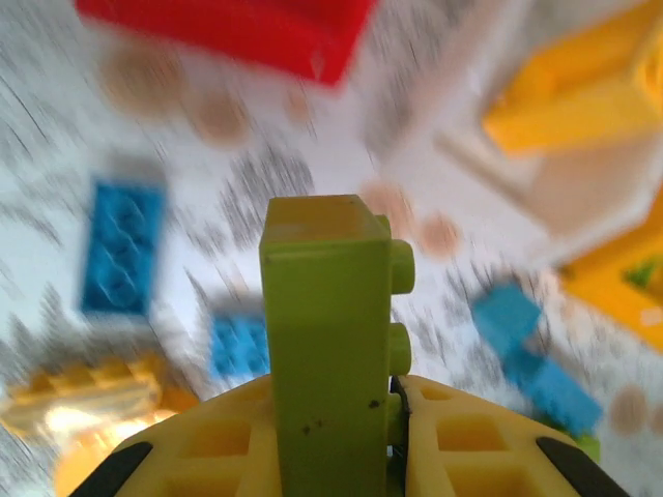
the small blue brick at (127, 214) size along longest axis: 6.0 cm
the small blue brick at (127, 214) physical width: 2.9 cm
